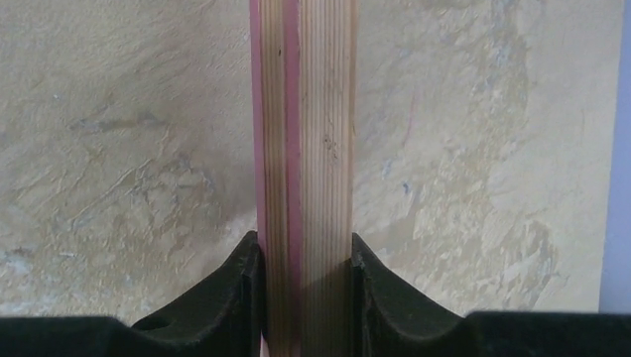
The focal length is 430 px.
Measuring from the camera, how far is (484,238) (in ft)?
0.856

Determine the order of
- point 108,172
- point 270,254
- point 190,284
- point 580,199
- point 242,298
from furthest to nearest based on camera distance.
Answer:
1. point 580,199
2. point 190,284
3. point 108,172
4. point 270,254
5. point 242,298

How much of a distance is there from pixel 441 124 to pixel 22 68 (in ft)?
0.574

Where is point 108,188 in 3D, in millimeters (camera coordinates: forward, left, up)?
(138, 67, -3)

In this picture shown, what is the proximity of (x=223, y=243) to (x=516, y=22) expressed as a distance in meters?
0.191

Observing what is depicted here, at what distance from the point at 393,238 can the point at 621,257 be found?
28.9 cm

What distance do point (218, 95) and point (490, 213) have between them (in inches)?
7.15

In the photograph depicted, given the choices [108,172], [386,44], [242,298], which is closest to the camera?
[242,298]

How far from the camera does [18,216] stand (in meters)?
0.126

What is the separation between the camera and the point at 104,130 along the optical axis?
0.441 feet

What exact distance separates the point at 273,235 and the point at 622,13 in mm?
307

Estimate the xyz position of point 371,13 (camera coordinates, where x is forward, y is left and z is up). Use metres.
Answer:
(0.181, -0.023, 0.068)

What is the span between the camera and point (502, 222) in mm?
268

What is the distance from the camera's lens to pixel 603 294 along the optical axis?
40.5cm

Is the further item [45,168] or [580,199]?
[580,199]

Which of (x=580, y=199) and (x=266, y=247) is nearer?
(x=266, y=247)

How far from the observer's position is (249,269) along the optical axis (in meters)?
0.105

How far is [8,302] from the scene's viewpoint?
0.423 ft

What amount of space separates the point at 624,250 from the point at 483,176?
0.230 metres

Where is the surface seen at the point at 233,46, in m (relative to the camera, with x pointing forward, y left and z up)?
(0.152, 0.029, 0.046)

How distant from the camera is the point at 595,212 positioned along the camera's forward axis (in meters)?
0.336

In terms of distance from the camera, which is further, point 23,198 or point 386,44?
point 386,44

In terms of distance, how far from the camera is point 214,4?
0.145 m
